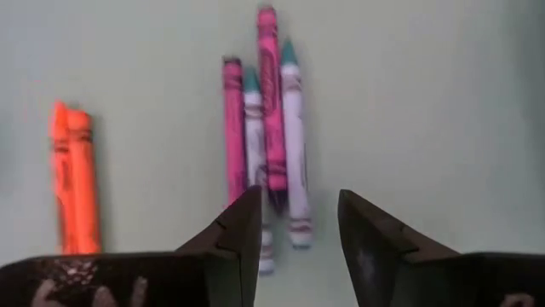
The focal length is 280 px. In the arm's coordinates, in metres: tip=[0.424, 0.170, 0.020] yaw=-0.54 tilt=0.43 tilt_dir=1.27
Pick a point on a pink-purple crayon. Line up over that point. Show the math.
Pink-purple crayon: at (233, 96)
Going straight down, the gripper lands at: (303, 197)
Error right in the picture ≈ -0.031 m
Error up in the picture ≈ 0.043 m
Picture right, in the arm's axes = (cos(yaw), sin(yaw)) = (cos(-0.54), sin(-0.54)) = (0.858, -0.514)
Picture up, in the arm's axes = (-sin(yaw), cos(yaw)) = (0.514, 0.858)
Move = error right × picture right + error up × picture up = -0.031 × (0.858, -0.514) + 0.043 × (0.514, 0.858) = (-0.004, 0.053) m
New position = tip + move = (0.424, 0.170) + (-0.004, 0.053) = (0.420, 0.223) m
Length of the move = √((-0.004)² + 0.053²) = 0.053 m
Lined up before moving (within 0.02 m)? 0.053 ≥ 0.02, so no
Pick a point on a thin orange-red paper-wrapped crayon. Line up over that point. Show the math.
Thin orange-red paper-wrapped crayon: at (80, 136)
Going straight down, the gripper lands at: (303, 197)
Error right in the picture ≈ -0.103 m
Error up in the picture ≈ 0.027 m
Picture right, in the arm's axes = (cos(yaw), sin(yaw)) = (cos(-0.54), sin(-0.54)) = (0.858, -0.514)
Picture up, in the arm's axes = (-sin(yaw), cos(yaw)) = (0.514, 0.858)
Move = error right × picture right + error up × picture up = -0.103 × (0.858, -0.514) + 0.027 × (0.514, 0.858) = (-0.074, 0.076) m
New position = tip + move = (0.424, 0.170) + (-0.074, 0.076) = (0.350, 0.246) m
Length of the move = √((-0.074)² + 0.076²) = 0.106 m
Lined up before moving (within 0.02 m)? 0.106 ≥ 0.02, so no
